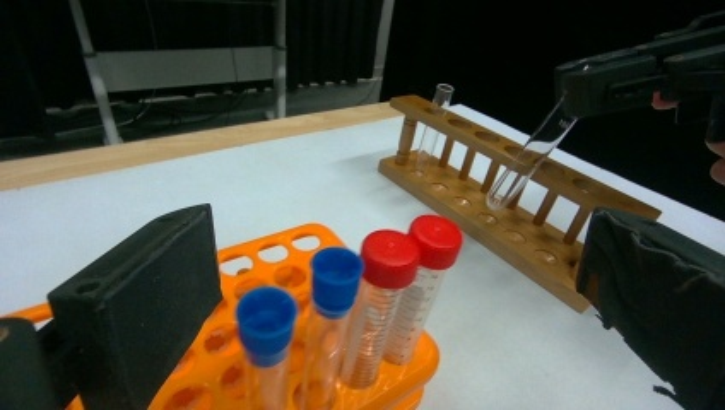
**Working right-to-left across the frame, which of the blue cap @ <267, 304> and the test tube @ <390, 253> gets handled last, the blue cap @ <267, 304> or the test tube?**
the blue cap

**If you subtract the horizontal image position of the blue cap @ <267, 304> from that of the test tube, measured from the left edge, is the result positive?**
yes

